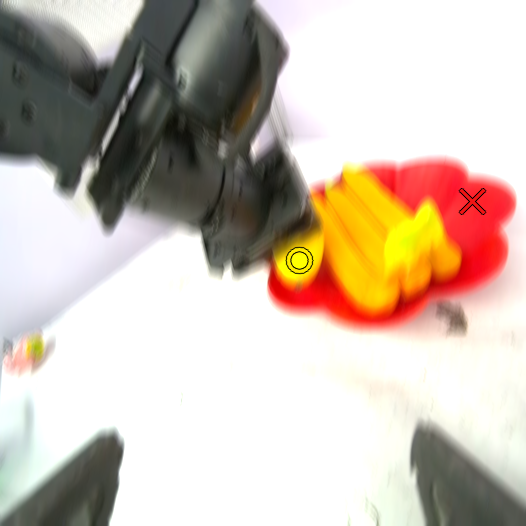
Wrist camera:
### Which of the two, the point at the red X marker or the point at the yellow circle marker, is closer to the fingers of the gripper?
The jaws are nearer to one of the point at the red X marker and the point at the yellow circle marker, namely the point at the yellow circle marker.

